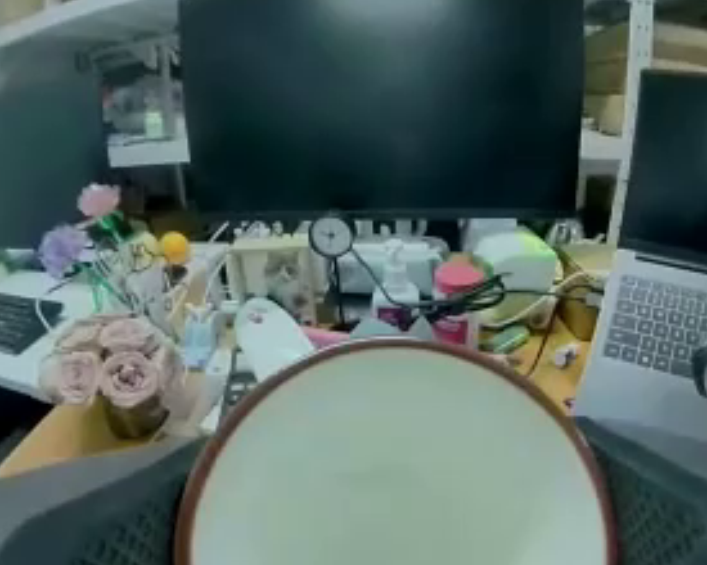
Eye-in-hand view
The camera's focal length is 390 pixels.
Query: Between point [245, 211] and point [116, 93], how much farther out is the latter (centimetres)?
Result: 78.6 centimetres
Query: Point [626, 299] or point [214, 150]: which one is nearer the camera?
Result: point [626, 299]
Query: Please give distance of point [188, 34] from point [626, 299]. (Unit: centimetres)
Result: 70.9 centimetres
